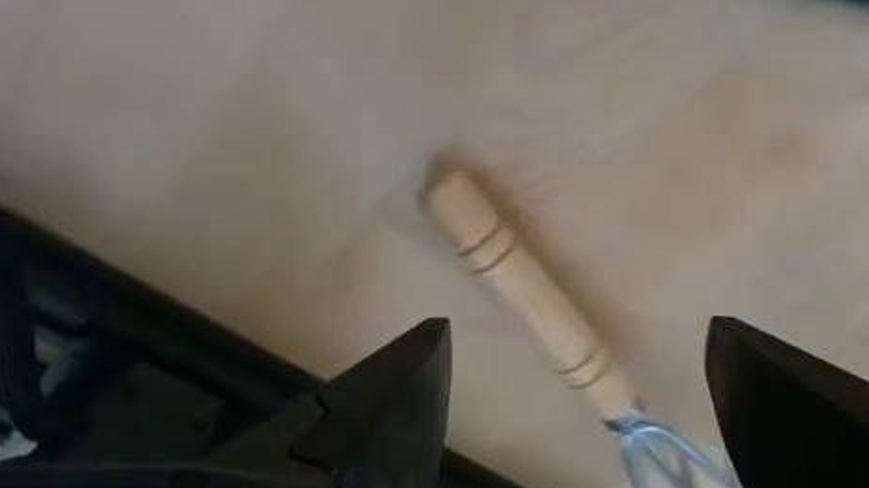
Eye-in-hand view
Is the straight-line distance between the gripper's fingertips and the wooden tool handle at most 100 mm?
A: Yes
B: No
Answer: A
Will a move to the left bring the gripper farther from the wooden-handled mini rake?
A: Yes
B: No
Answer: A
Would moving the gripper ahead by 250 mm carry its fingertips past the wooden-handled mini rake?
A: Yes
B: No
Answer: A
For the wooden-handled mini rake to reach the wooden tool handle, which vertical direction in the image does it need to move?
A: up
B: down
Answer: A
